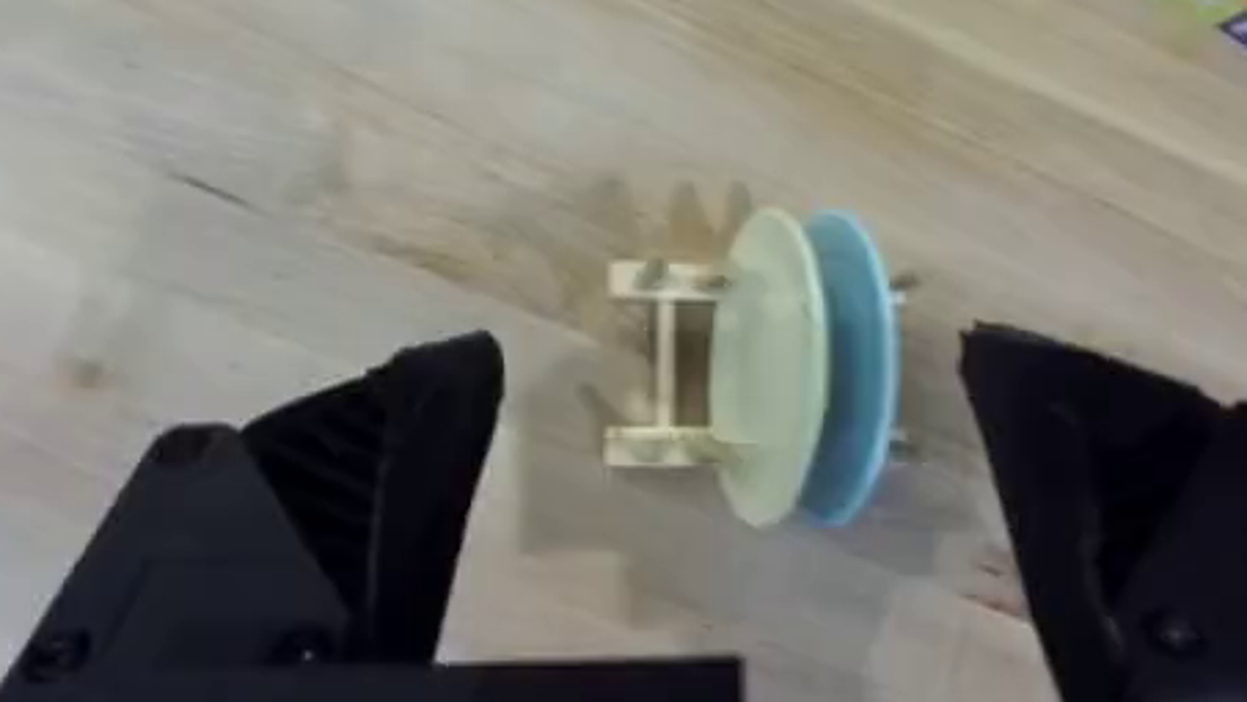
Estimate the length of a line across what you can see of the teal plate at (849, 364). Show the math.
Physical size: about 10.2 cm
Edge pixels: (849, 519), (852, 219)
Size in the image = sqrt((852 - 849)^2 + (519 - 219)^2) = 300 px
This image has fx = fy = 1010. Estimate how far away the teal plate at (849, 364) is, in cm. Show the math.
Depth = focal length * physical size / size in the image = 1010 * 10.2 / 300 = 34.3 cm
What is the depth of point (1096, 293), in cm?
46.4
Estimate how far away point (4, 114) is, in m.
0.393
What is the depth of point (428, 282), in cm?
41.4
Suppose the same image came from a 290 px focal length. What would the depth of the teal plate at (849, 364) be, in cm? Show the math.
Depth = focal length * physical size / size in the image = 290 * 10.2 / 300 = 9.9 cm
